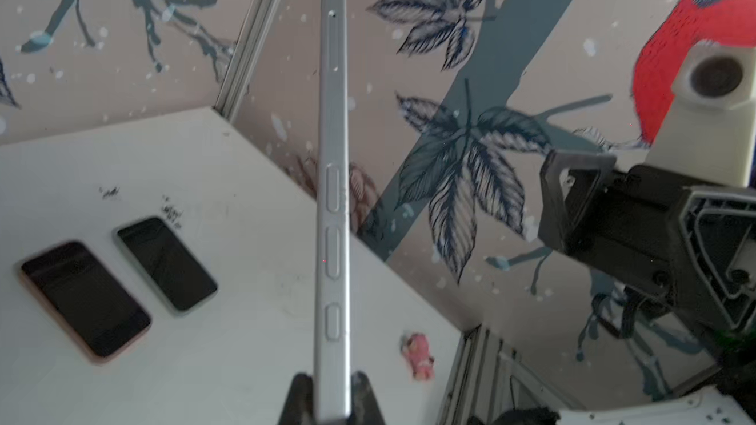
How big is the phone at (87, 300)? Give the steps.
Actual span ≈ 14.6 cm
Opposite edges: (44, 252), (127, 344)
Apparent span = sqrt((127 - 44)^2 + (344 - 252)^2) = 124 px
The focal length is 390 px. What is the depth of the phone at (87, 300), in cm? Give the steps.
Distance from the camera = focal length * actual span / apparent span = 390 * 14.6 / 124 = 45.9 cm
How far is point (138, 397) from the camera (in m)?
0.405
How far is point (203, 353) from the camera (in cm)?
47.2
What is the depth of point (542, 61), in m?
0.598
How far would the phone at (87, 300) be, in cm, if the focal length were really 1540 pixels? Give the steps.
Distance from the camera = focal length * actual span / apparent span = 1540 * 14.6 / 124 = 181.3 cm
